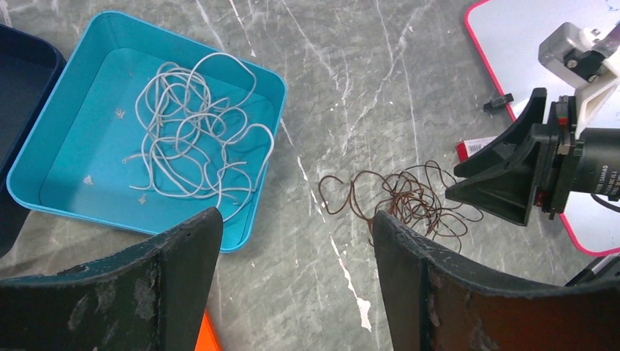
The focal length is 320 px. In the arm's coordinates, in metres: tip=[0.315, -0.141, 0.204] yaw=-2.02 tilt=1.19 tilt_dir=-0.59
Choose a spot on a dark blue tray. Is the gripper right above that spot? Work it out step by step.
Dark blue tray: at (31, 58)
Spot straight below the gripper: (249, 238)
Offset right in the image ≈ -0.206 m
Offset up in the image ≈ 0.157 m
Image right, in the arm's axes = (cos(yaw), sin(yaw)) = (cos(-2.02), sin(-2.02)) = (-0.434, -0.901)
Image up, in the arm's axes = (-sin(yaw), cos(yaw)) = (0.901, -0.434)
Move = offset right · image right + offset up · image up = -0.206 · (-0.434, -0.901) + 0.157 · (0.901, -0.434) = (0.231, 0.117) m
Target = tip + move = (0.315, -0.141) + (0.231, 0.117) = (0.546, -0.024) m
Distance to move = √(0.231² + 0.117²) = 0.259 m
Lined up (within 0.02 m)? 0.259 ≥ 0.02, so no
